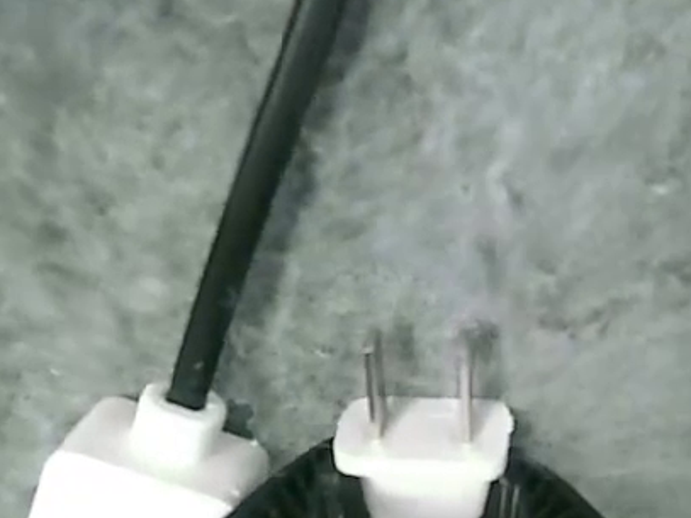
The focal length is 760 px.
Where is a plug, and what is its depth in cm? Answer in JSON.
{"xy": [428, 456], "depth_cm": 10.5}
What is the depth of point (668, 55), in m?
0.091
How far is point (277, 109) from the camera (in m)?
0.091
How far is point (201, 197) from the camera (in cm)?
10.2
